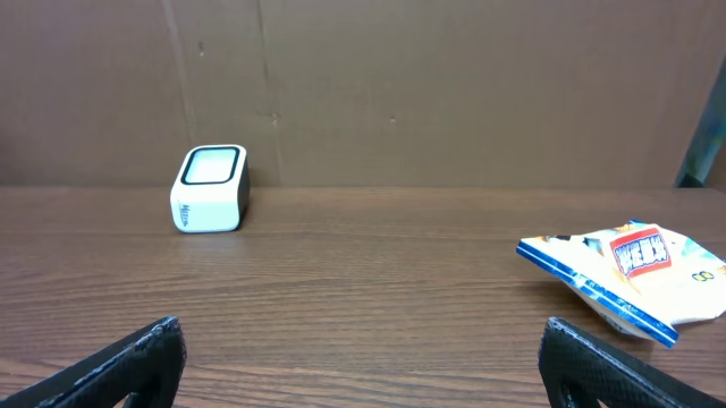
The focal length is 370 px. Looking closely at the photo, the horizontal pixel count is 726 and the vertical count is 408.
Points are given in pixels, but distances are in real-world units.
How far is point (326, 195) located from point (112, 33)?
0.415m

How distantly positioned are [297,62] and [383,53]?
5.24 inches

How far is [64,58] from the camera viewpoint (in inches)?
23.09

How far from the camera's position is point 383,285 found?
398 mm

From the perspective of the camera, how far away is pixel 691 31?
1.696 feet

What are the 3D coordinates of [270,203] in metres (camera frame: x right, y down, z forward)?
(-0.143, 0.002, 0.589)

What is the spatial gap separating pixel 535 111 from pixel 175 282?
56.2cm

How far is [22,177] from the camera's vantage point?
0.682 metres

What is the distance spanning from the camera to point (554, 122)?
582mm

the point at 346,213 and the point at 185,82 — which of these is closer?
the point at 346,213

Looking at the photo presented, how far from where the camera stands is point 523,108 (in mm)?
576

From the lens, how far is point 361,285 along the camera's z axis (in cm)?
39.9

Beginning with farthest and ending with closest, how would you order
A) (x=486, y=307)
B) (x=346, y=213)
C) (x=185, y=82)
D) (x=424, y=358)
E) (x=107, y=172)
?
1. (x=107, y=172)
2. (x=185, y=82)
3. (x=346, y=213)
4. (x=486, y=307)
5. (x=424, y=358)

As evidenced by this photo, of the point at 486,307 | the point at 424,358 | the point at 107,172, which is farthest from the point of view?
the point at 107,172

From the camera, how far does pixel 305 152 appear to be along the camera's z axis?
0.627m

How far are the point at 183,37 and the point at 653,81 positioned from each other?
71.7 cm

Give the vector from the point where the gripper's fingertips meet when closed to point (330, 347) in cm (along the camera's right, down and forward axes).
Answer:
(-2.5, 9.2, 22.7)

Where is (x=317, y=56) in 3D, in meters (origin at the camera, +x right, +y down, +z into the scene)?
(-0.065, -0.224, 0.562)

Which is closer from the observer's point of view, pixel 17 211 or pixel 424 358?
pixel 424 358

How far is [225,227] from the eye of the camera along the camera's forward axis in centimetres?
50.6

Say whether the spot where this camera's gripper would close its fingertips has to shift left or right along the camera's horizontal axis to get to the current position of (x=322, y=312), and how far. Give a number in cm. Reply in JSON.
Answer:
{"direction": "left", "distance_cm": 3.6}

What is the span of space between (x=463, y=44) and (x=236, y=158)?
0.375 m

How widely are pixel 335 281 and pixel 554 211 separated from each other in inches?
13.91

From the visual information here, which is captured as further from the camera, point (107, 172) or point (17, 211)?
point (107, 172)

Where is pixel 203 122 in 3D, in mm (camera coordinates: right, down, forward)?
(-262, -134, 616)

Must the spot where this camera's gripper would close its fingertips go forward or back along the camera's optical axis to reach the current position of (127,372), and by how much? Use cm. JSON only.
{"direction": "back", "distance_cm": 2.1}

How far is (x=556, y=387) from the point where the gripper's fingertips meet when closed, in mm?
48
